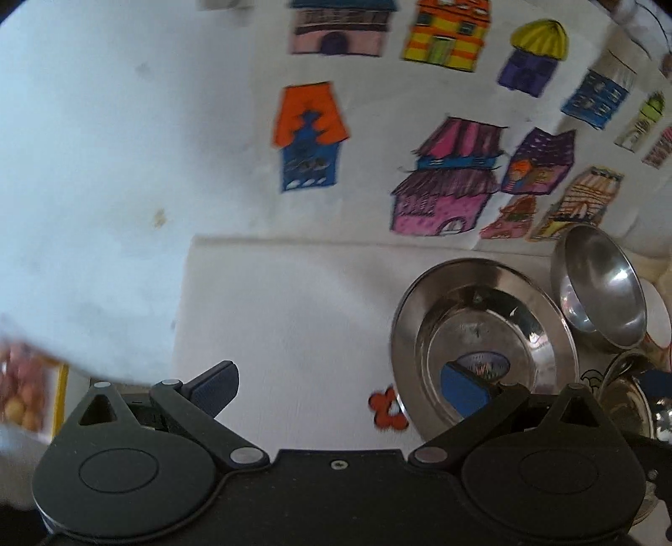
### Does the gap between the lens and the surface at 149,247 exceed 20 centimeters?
yes

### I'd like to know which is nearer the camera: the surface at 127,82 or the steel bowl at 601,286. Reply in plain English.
It's the surface at 127,82.

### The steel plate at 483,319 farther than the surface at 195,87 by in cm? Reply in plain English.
Close to 9.9 centimeters.

